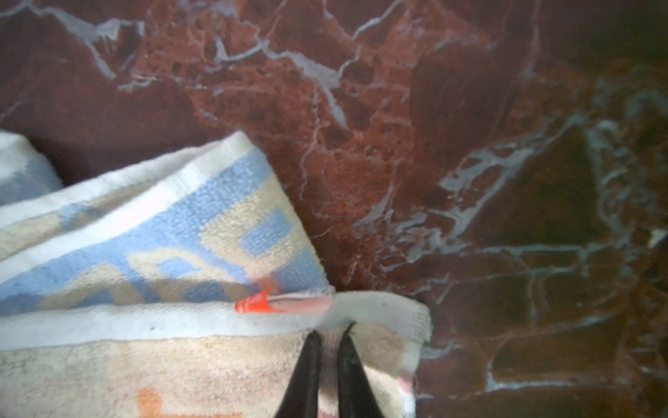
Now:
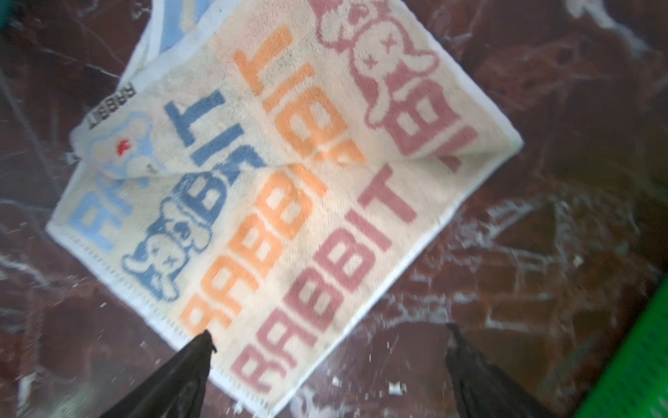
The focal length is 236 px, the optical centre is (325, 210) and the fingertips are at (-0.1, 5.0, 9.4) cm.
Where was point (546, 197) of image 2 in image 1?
[558, 121]
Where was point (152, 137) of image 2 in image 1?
out of view
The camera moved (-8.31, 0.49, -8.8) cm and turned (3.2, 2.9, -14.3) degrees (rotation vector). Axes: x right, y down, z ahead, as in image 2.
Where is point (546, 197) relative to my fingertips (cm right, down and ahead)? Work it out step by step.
In image 1: (558, 121)
Lens distortion: small
Corrected for the turn = (558, 121) rotated by (-3.2, -2.9, 14.3) degrees = (545, 194)
Parallax in y = 194 − 197 = -3 px, too small to triangulate
Estimated depth ≈ 16.8 cm
Right of the camera = (x − centre x) × depth / focal length = (546 − 325) × 16.8 / 236 = 15.7 cm
Down from the camera = (y − centre y) × depth / focal length = (197 − 210) × 16.8 / 236 = -0.9 cm
From the fingertips = (right, down, depth) − fingertips = (15.7, -0.9, 16.8) − (-0.1, 5.0, 9.4) = (15.8, -5.9, 7.4) cm
Between the fingers? no
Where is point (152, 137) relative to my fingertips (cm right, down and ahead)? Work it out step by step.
In image 1: out of view, so can't triangulate
Estimated depth ≈ 17.0 cm
Right of the camera ≈ -12.4 cm
Down from the camera ≈ -4.9 cm
From the fingertips = (right, down, depth) − fingertips = (-12.4, -4.9, 17.0) − (-0.1, 5.0, 9.4) = (-12.3, -9.9, 7.6) cm
Between the fingers? no
